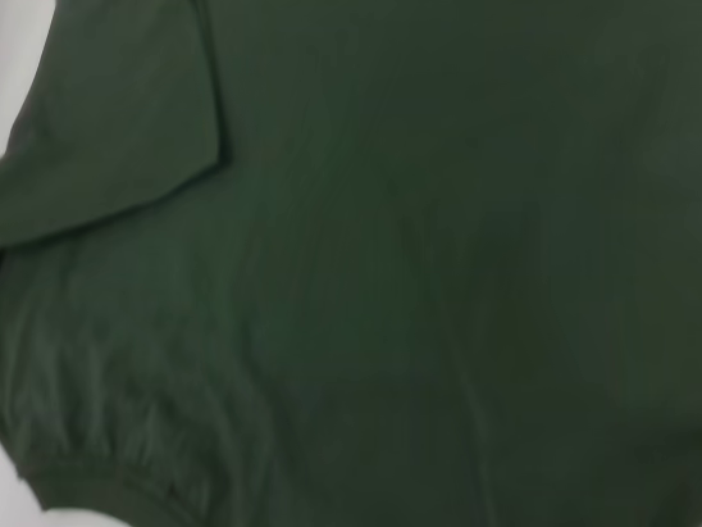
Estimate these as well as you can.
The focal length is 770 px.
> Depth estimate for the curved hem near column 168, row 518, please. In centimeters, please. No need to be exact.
About 36 cm from the camera.
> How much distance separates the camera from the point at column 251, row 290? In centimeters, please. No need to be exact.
Looks like 37 cm.
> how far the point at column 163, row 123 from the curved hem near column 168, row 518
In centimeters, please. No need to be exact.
It comes to 21 cm.
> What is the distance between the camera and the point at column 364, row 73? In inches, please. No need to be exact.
About 14 in.
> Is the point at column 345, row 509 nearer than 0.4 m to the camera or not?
Yes
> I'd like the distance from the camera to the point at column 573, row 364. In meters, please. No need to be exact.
0.27 m, roughly.
